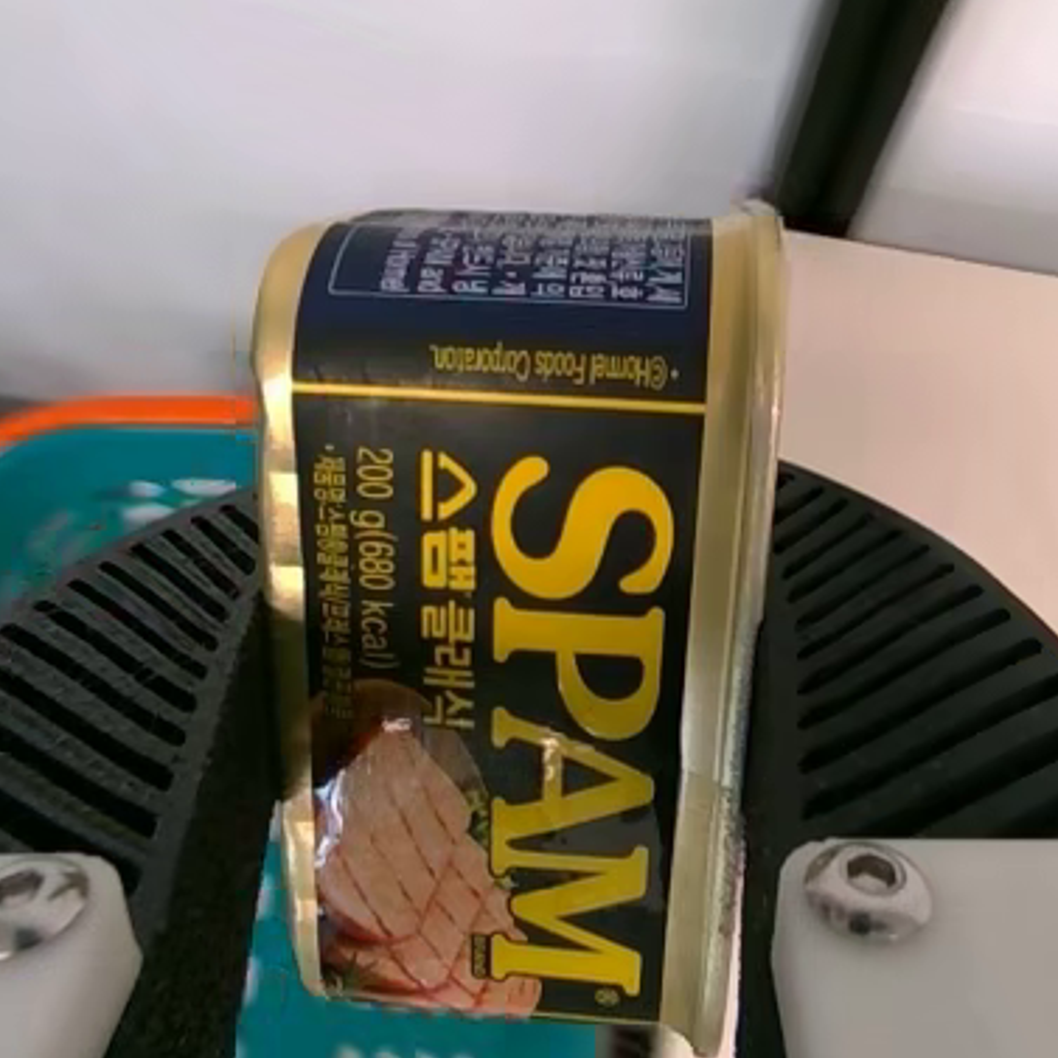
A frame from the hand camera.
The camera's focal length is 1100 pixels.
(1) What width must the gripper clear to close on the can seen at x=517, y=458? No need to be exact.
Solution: Looks like 46 millimetres.
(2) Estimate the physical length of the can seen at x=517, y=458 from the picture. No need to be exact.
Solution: Roughly 83 millimetres at its longest.
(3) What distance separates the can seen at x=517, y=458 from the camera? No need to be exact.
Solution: It's roughly 98 millimetres from the lens.
